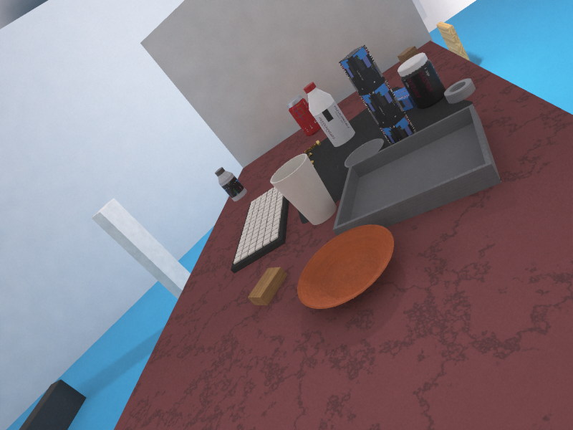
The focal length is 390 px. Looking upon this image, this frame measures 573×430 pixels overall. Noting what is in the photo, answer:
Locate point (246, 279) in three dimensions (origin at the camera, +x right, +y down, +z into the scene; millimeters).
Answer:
(-75, 122, 729)

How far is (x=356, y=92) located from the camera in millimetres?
1300

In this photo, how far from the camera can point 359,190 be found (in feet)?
2.332

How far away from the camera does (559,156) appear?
1.495 feet

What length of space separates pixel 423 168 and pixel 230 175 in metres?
0.675

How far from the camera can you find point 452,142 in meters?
0.633

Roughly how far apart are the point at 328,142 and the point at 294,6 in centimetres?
51.0

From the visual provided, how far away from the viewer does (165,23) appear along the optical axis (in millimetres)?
1303

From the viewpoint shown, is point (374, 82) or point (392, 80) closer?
point (374, 82)

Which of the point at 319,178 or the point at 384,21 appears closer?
the point at 319,178

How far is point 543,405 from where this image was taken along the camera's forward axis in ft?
0.898

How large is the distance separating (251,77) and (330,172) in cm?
65.8

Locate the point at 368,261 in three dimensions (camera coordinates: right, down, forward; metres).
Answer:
(0.112, 0.063, 0.527)

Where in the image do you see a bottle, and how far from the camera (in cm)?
(230, 184), 117.4 cm

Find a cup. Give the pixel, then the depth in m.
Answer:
(304,189), 0.674 m

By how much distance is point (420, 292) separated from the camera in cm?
42.8

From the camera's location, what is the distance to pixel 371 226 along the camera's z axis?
55.1 cm

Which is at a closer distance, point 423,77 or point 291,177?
point 291,177

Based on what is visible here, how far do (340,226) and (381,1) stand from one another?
0.948 meters

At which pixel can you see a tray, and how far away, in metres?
(417, 173), 0.626 metres
